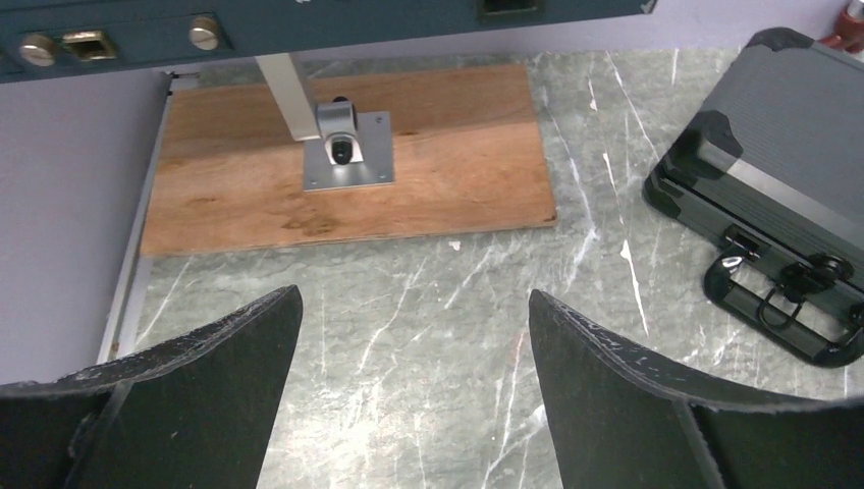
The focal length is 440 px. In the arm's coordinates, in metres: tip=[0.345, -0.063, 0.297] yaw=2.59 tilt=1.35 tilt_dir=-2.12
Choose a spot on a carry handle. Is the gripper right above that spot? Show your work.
Carry handle: at (826, 354)
Going straight down, the gripper lands at: (425, 404)
Error right in the picture ~ 0.361 m
Error up in the picture ~ 0.043 m
Picture right, in the arm's axes = (cos(yaw), sin(yaw)) = (cos(2.59), sin(2.59)) = (-0.852, 0.524)
Picture up, in the arm's axes = (-sin(yaw), cos(yaw)) = (-0.524, -0.852)
Move = error right * picture right + error up * picture up = 0.361 * (-0.852, 0.524) + 0.043 * (-0.524, -0.852) = (-0.330, 0.153) m
Target = tip + move = (0.345, -0.063) + (-0.330, 0.153) = (0.015, 0.090) m
Distance to move = sqrt((-0.330)**2 + 0.153**2) = 0.364 m
Lined up (within 0.02 m)? 0.364 >= 0.02, so no
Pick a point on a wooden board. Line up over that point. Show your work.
Wooden board: at (232, 203)
Going straight down, the gripper lands at: (425, 404)
Error right in the picture ~ -0.214 m
Error up in the picture ~ 0.202 m
Picture right, in the arm's axes = (cos(yaw), sin(yaw)) = (cos(2.59), sin(2.59)) = (-0.852, 0.524)
Picture up, in the arm's axes = (-sin(yaw), cos(yaw)) = (-0.524, -0.852)
Move = error right * picture right + error up * picture up = -0.214 * (-0.852, 0.524) + 0.202 * (-0.524, -0.852) = (0.076, -0.284) m
Target = tip + move = (0.345, -0.063) + (0.076, -0.284) = (0.421, -0.347) m
Distance to move = sqrt(0.076**2 + (-0.284)**2) = 0.294 m
Lined up before moving (within 0.02 m)? 0.294 >= 0.02, so no
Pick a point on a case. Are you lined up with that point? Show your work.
Case: at (757, 177)
Going straight down, the gripper lands at: (425, 404)
Error right in the picture ~ 0.287 m
Error up in the picture ~ 0.175 m
Picture right, in the arm's axes = (cos(yaw), sin(yaw)) = (cos(2.59), sin(2.59)) = (-0.852, 0.524)
Picture up, in the arm's axes = (-sin(yaw), cos(yaw)) = (-0.524, -0.852)
Move = error right * picture right + error up * picture up = 0.287 * (-0.852, 0.524) + 0.175 * (-0.524, -0.852) = (-0.336, 0.001) m
Target = tip + move = (0.345, -0.063) + (-0.336, 0.001) = (0.009, -0.062) m
Distance to move = sqrt((-0.336)**2 + 0.001**2) = 0.336 m
Lined up (within 0.02 m)? 0.336 >= 0.02, so no
